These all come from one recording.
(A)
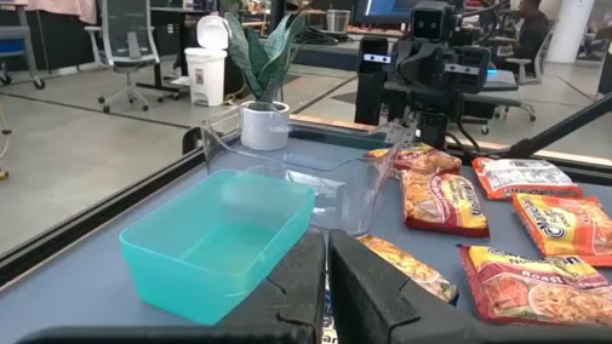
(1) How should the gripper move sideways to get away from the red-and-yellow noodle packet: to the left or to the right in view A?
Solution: Left
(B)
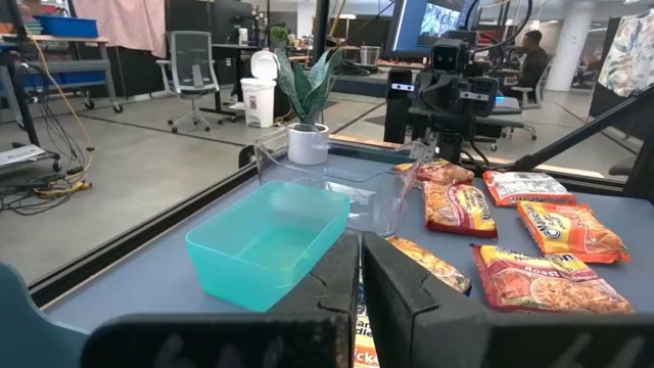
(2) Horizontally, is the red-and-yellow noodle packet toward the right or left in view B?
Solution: Right
